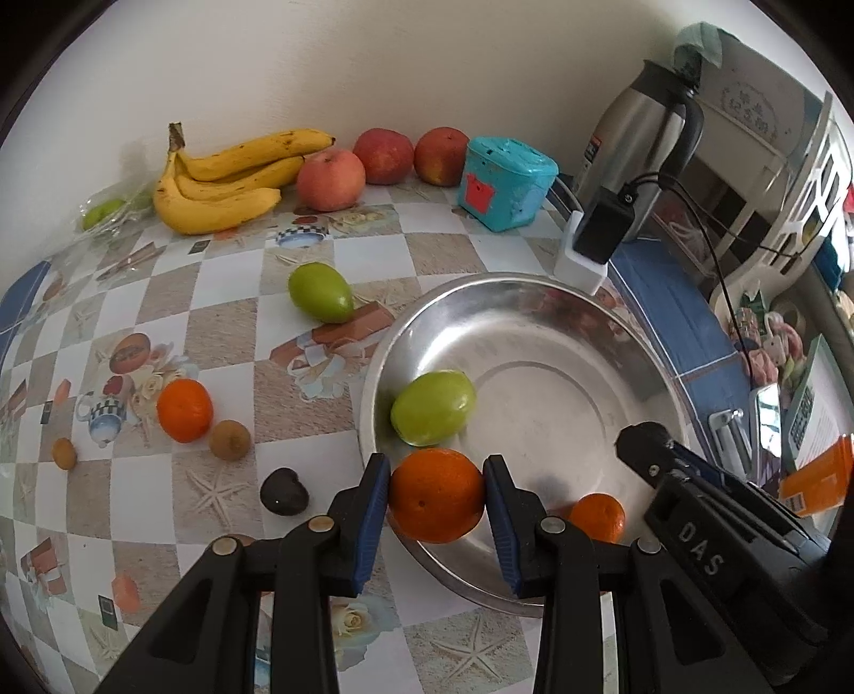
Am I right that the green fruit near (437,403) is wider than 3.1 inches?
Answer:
Nope
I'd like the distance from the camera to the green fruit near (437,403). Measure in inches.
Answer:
About 7.0 inches
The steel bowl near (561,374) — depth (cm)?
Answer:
About 24.5 centimeters
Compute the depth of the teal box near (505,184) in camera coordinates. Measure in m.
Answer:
About 0.273 meters
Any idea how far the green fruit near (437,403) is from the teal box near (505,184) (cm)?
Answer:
About 23.2 centimeters
